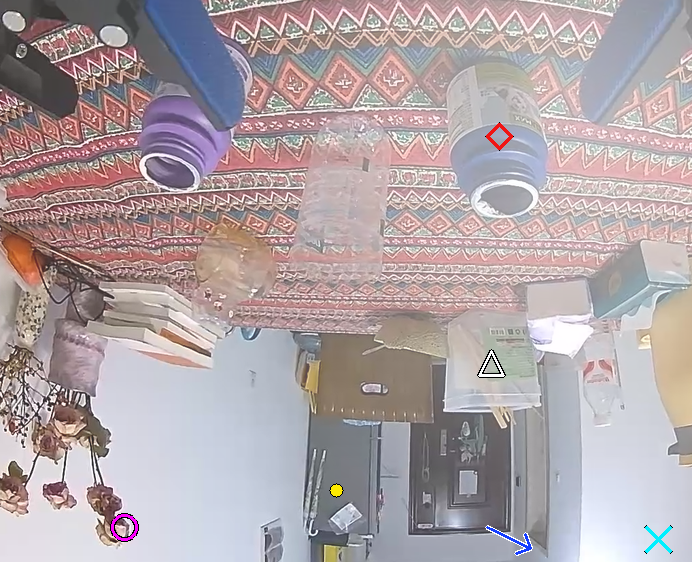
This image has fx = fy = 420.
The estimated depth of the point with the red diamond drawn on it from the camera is 0.213 m.
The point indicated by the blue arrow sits 3.129 m from the camera.
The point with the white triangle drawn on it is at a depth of 0.690 m.
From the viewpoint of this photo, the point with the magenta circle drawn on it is 0.637 m away.
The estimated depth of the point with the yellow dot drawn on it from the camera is 2.859 m.
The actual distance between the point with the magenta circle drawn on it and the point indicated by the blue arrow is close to 3.888 m.
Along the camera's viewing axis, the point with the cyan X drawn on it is 1.770 m out.
